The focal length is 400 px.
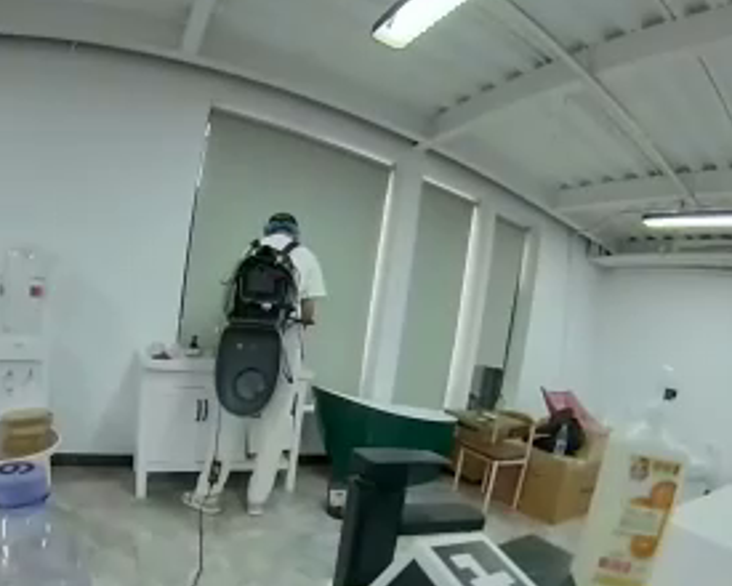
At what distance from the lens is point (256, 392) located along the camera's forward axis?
189.1 centimetres

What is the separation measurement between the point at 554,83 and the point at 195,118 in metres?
2.29

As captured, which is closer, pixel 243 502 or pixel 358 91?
pixel 243 502

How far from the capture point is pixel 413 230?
11.555ft

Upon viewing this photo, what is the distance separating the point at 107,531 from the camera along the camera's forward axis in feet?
4.64

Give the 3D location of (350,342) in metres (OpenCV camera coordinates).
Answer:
(-0.128, 0.396, 3.274)

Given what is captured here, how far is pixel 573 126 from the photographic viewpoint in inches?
118.09

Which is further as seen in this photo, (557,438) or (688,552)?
(557,438)

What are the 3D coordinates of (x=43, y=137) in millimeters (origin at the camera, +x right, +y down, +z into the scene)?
(-1944, -1091, 2109)

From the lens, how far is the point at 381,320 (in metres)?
3.32

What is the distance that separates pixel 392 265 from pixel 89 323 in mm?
2302

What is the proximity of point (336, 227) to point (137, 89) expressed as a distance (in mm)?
1742

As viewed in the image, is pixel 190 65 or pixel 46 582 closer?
pixel 46 582

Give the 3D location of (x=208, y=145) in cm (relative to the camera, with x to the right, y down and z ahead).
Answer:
(-106.9, -107.4, 274.4)

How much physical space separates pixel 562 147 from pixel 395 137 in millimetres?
1413

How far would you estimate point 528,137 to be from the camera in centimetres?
331.6

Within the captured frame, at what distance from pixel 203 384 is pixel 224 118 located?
6.321ft

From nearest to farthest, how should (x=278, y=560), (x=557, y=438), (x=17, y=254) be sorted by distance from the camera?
(x=278, y=560) < (x=17, y=254) < (x=557, y=438)

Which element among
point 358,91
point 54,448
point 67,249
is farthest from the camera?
point 358,91

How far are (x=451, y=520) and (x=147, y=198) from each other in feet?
9.00

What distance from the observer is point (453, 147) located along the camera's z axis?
11.190 ft

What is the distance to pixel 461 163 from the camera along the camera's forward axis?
386.9 cm

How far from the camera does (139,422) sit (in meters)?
1.88
